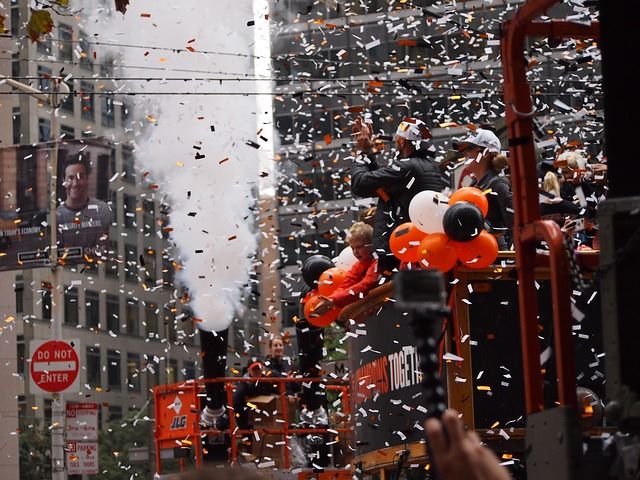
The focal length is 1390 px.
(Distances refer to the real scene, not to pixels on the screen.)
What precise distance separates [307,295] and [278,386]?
2829 mm

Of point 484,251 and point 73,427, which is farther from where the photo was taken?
point 73,427

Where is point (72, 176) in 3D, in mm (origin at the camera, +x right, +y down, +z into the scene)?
(-4425, -1135, 24828)

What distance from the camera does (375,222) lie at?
9.82 meters

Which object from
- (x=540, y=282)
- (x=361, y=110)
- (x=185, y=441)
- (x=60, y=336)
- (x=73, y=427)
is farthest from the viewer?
(x=60, y=336)

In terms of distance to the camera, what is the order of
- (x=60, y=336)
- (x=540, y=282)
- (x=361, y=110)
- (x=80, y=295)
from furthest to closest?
(x=80, y=295) > (x=60, y=336) > (x=361, y=110) > (x=540, y=282)

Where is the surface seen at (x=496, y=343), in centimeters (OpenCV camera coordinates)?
(101, 59, 797)

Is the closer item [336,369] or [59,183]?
[336,369]

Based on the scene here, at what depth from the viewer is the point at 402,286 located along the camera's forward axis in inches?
129

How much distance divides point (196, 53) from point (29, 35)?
11.0 meters

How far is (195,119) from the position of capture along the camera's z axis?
20.6 metres

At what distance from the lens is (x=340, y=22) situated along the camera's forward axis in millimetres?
58625

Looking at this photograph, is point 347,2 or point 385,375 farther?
point 347,2

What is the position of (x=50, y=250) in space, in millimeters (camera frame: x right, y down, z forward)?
(-5571, 217, 28703)

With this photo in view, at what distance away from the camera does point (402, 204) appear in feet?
31.7

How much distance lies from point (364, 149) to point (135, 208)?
69.8 m

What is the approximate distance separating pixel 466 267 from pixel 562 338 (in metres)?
3.69

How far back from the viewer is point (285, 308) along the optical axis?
2805 inches

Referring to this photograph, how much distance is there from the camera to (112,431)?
6125 centimetres

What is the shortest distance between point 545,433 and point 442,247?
3.95 metres

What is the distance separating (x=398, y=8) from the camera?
54156 mm

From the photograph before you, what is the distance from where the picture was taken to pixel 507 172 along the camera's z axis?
10.4 metres

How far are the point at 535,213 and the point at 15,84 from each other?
2011cm
